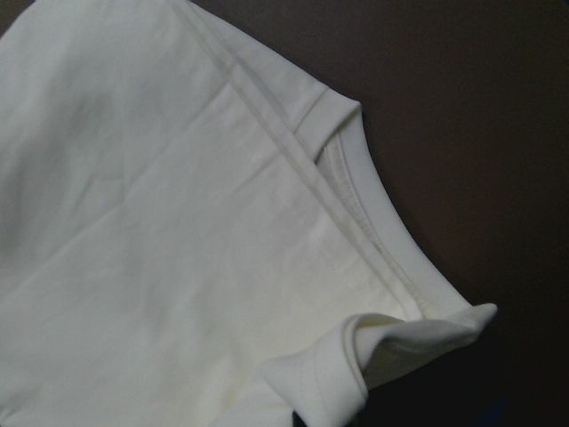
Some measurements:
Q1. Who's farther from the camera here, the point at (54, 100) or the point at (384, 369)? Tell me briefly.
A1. It would be the point at (54, 100).

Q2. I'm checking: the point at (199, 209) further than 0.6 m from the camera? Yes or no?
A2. No.

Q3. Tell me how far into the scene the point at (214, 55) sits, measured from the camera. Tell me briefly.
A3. Roughly 0.257 m from the viewpoint.

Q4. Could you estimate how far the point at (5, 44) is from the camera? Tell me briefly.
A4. The depth is 0.270 m.

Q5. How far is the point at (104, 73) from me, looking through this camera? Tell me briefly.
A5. Estimated at 0.264 m.

